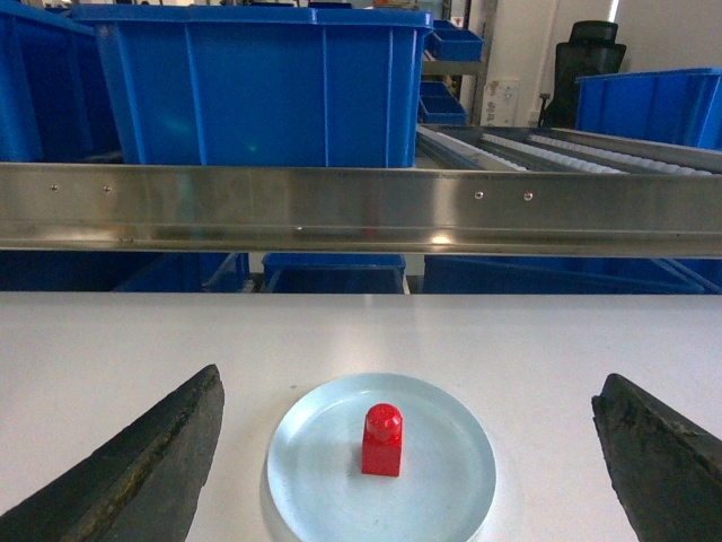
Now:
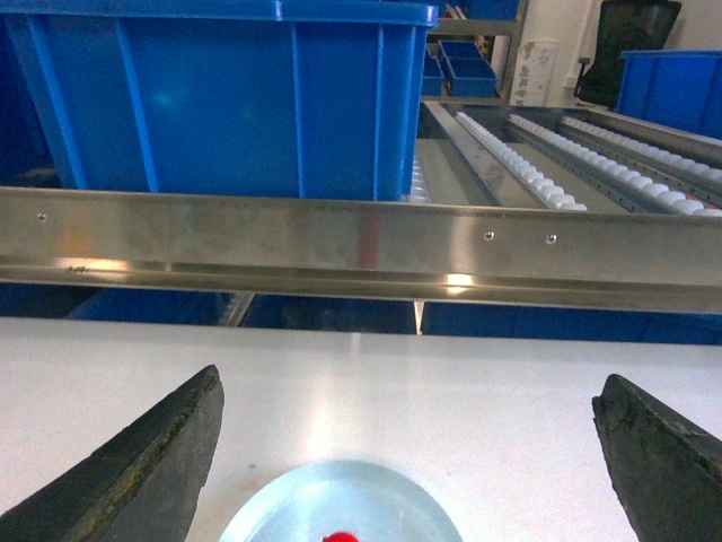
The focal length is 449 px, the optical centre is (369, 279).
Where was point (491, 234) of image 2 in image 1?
[480, 193]
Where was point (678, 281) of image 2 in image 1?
[631, 230]
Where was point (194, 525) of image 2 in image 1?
[251, 426]
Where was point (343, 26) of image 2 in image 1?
[361, 28]
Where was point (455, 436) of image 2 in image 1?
[460, 361]
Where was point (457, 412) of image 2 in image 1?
[460, 345]
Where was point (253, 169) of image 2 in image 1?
[287, 144]
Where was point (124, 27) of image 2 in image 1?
[190, 31]
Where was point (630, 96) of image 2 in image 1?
[586, 115]
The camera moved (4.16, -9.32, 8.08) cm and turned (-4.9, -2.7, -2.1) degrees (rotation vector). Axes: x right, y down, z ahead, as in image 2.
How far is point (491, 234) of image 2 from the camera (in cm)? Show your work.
Match in image 1: (480, 193)
Lens distortion: small
Without the rotation = (480, 193) rotated by (4.9, 2.7, 2.1) degrees = (509, 156)
Disparity in y = 156 - 234 = -78 px
Pixels from centre = 156 - 279 = -123 px
Depth = (focal length * move down - pixels from centre * move ahead) / disparity = (449 * (-9.32) - (-123) * 8.08) / (-78) = (-4184.68 - (-993.84)) / (-78) = -3190.84 / (-78) = 40.9 cm
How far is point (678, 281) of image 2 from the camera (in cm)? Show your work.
Match in image 1: (631, 230)
Lens distortion: small
Without the rotation = (631, 230) rotated by (4.9, 2.7, 2.1) degrees = (666, 199)
Disparity in y = 199 - 281 = -82 px
Pixels from centre = 199 - 279 = -80 px
Depth = (focal length * move down - pixels from centre * move ahead) / disparity = (449 * (-9.32) - (-80) * 8.08) / (-82) = (-4184.68 - (-646.4)) / (-82) = -3538.28 / (-82) = 43.1 cm
